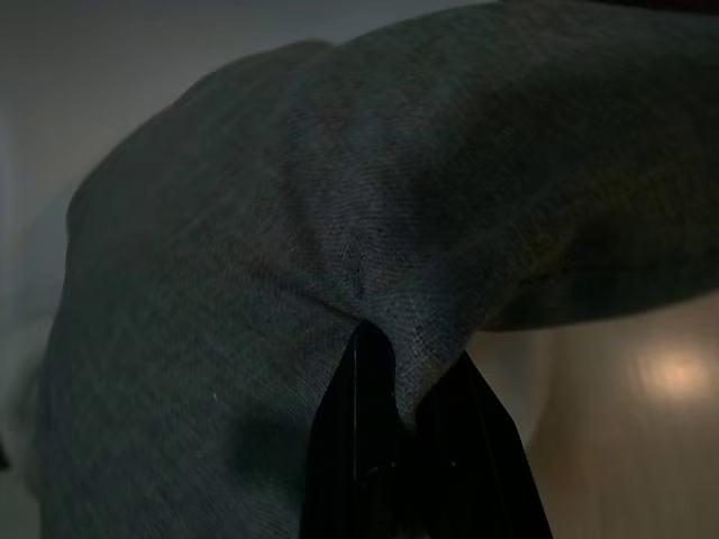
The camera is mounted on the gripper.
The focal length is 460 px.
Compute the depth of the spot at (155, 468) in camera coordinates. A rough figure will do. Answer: 0.12 m
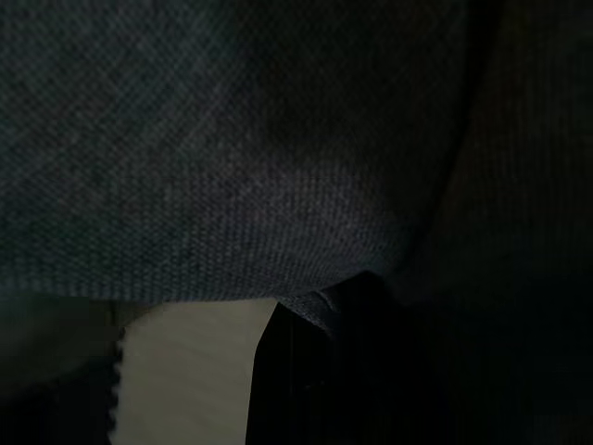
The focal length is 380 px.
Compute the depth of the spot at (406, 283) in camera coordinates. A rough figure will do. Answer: 0.07 m
